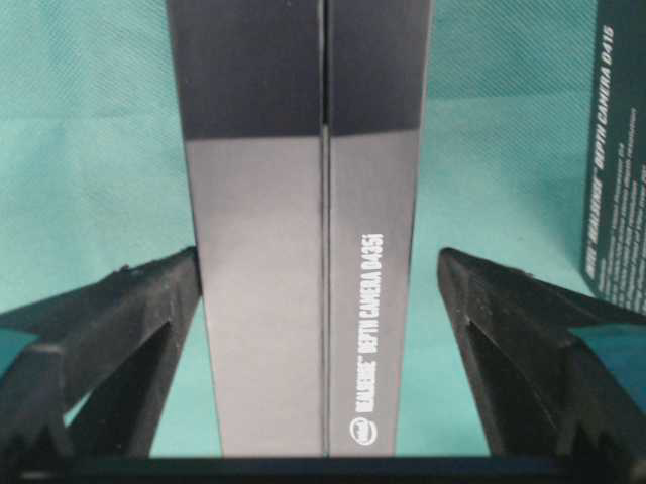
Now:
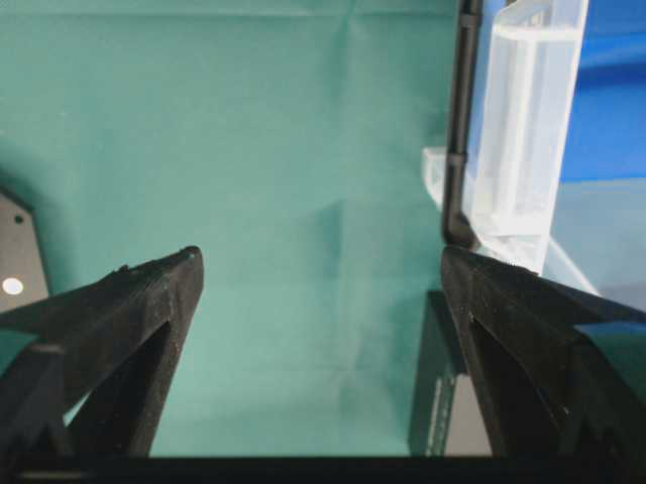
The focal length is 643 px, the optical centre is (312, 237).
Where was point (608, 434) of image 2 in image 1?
on the gripper
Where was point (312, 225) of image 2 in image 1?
out of view
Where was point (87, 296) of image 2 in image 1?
on the gripper
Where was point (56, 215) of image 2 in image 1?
out of view
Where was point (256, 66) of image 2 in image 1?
out of view
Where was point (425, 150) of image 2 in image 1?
out of view
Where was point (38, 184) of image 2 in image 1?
out of view
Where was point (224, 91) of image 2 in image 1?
out of view
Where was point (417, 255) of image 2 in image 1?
out of view
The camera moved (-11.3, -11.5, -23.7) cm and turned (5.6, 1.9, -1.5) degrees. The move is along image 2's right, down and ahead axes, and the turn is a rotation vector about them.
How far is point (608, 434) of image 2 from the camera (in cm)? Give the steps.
In image 1: it moves with the camera, so can't triangulate
Estimated depth: about 9.0 cm
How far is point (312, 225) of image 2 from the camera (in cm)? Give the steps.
In image 1: out of view, so can't triangulate
Estimated depth: about 40.5 cm
